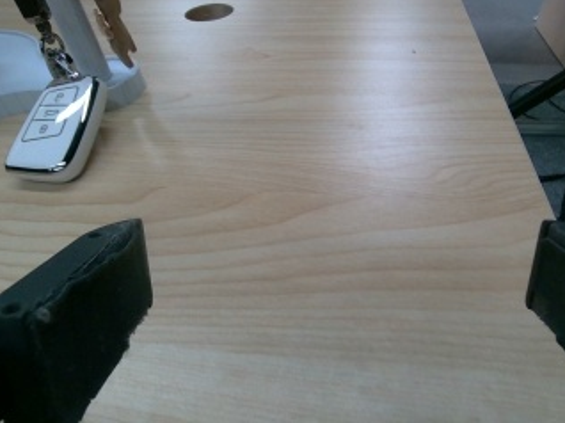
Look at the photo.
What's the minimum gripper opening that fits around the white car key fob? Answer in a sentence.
I'd put it at 3.8 cm.

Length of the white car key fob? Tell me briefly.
Roughly 6.6 cm at its longest.

